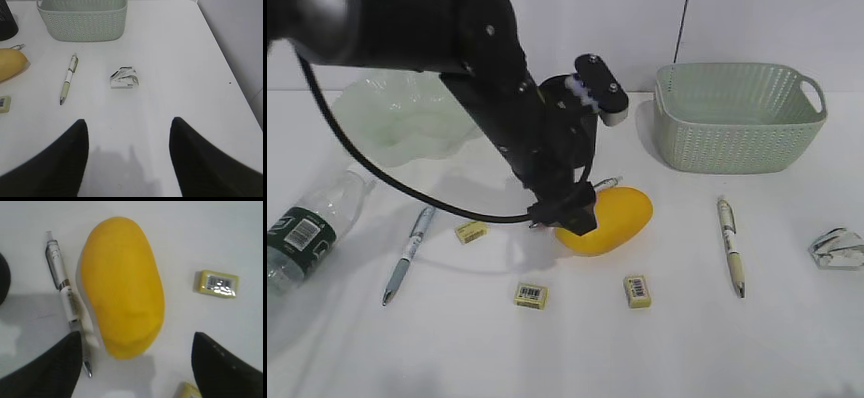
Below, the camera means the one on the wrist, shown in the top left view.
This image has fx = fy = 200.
* **sideways alignment to the waste paper seen at (x=124, y=78) (millimeters; count right as positive):** -7
* **remaining fingertip advance to the waste paper seen at (x=124, y=78) (millimeters):** 305
